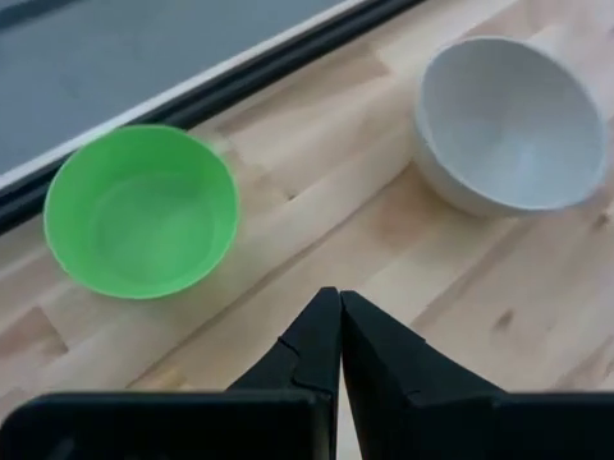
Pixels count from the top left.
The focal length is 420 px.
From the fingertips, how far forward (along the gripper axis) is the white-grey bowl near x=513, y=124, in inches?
11.7 in
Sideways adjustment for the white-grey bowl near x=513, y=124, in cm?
right: 18.5 cm
